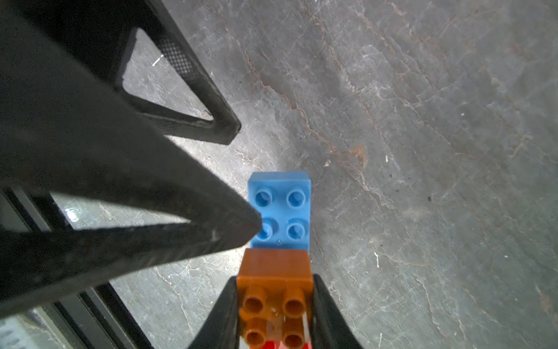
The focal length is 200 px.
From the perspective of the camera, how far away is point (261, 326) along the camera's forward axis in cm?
8.0

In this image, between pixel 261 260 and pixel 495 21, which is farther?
pixel 495 21

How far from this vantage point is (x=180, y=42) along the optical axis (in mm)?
83

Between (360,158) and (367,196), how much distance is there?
0.111 ft

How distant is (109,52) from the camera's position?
0.080 m

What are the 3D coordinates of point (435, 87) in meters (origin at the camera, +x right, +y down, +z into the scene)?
(0.138, -0.069, 0.166)

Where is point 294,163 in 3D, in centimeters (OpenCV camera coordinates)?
(1.9, -0.9, 17.6)

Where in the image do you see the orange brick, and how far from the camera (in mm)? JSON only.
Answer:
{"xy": [274, 272], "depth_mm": 83}

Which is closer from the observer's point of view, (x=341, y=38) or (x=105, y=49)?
(x=105, y=49)

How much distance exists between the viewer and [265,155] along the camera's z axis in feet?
0.577

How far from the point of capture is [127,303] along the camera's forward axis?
0.200m

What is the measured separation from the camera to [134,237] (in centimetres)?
5.4

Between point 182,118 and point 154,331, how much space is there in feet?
0.724

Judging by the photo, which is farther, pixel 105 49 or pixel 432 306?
pixel 432 306

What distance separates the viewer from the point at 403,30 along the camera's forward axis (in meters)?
0.159

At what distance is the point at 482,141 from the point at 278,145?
0.180 meters

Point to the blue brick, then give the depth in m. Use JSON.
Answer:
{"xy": [279, 206], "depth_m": 0.099}

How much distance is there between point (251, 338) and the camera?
0.268 feet

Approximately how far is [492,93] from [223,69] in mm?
230
